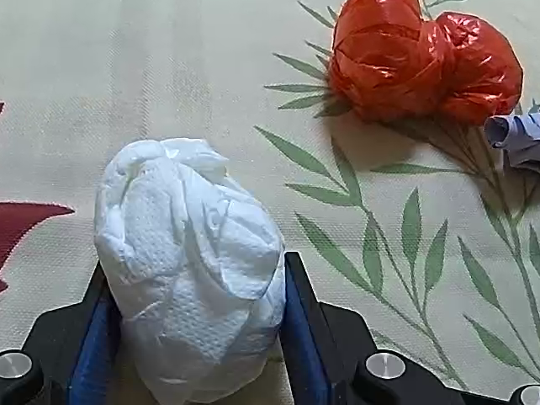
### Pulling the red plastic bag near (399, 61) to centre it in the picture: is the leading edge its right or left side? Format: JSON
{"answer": "left"}

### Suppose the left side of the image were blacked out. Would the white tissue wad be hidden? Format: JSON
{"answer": "yes"}

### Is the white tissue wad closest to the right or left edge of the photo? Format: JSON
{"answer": "left"}

